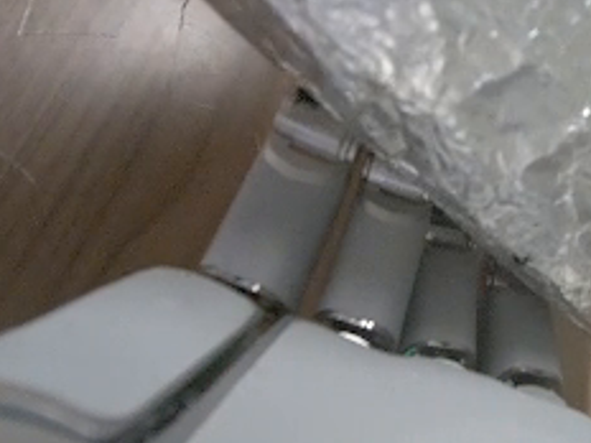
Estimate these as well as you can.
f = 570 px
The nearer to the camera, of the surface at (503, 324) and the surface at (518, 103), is the surface at (518, 103).
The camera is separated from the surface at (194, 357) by 7.4 centimetres.
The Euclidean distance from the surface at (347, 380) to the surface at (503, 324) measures 4.5 centimetres.
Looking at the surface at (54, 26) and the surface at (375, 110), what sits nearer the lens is the surface at (375, 110).
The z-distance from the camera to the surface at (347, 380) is 6.9 centimetres.
